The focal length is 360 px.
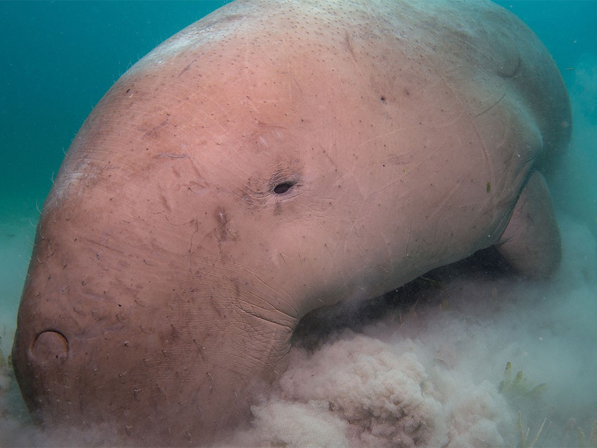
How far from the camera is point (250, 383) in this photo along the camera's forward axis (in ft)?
6.53

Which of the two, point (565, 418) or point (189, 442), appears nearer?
point (189, 442)

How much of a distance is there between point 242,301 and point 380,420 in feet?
3.76

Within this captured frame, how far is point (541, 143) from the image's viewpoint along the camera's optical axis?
139 inches

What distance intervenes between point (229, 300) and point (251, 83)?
116 centimetres

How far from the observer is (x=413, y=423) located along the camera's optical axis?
211cm

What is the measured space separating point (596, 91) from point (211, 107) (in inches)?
949

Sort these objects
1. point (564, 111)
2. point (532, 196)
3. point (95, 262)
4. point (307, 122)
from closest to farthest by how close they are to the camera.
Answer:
point (95, 262) < point (307, 122) < point (532, 196) < point (564, 111)

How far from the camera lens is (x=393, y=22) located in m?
2.79

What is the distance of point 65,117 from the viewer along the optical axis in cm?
4878

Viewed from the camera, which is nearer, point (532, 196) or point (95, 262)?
point (95, 262)

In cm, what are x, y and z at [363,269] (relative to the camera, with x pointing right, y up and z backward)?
(41, -29, -227)

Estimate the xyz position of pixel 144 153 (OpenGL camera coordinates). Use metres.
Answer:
(-0.72, 0.33, -1.72)

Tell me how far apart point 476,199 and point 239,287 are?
6.56 ft

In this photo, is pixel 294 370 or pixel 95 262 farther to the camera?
pixel 294 370

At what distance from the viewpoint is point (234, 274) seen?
1835 mm

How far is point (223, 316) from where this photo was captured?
1.84m

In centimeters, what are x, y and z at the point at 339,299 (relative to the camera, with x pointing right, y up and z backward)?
(27, -49, -234)

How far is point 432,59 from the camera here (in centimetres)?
279

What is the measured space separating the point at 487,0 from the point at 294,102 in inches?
156

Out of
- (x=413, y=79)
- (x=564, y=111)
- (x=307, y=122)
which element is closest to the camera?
(x=307, y=122)

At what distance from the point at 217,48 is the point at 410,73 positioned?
1.36m

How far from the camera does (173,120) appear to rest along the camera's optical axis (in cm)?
181
